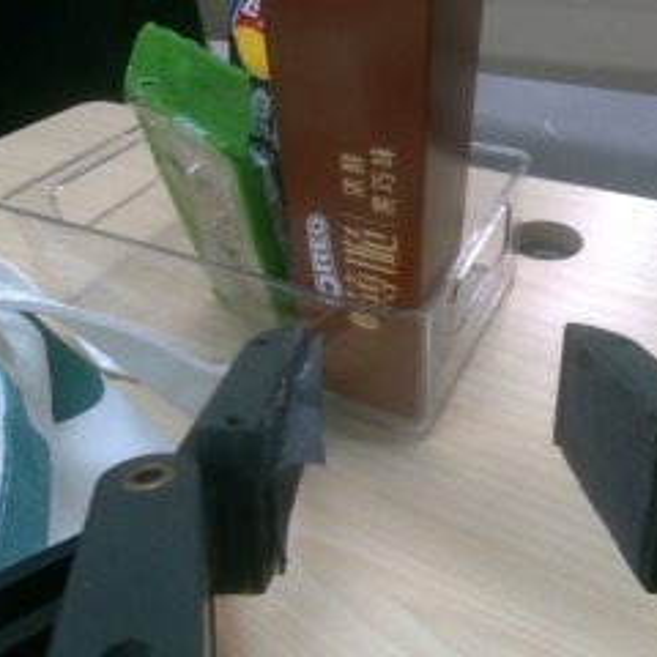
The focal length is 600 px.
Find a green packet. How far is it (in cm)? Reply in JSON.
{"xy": [184, 88], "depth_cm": 23.7}
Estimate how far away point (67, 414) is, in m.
0.23
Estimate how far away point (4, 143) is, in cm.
58.5
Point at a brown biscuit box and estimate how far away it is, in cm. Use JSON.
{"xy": [370, 61], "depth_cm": 17.1}
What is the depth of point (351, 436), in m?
0.28
